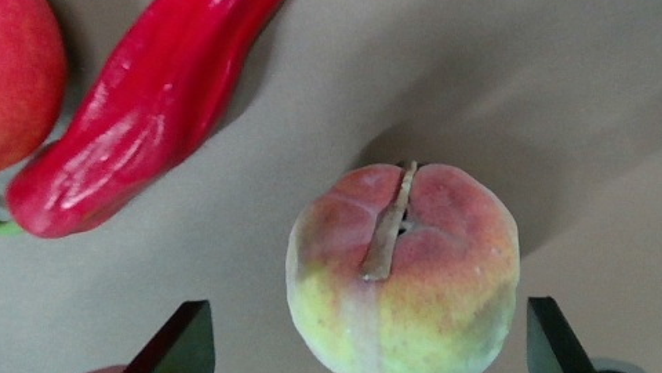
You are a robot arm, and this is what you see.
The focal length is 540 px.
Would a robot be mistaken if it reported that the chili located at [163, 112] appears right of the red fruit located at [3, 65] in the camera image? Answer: No
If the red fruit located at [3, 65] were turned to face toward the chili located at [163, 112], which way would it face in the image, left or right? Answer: Right
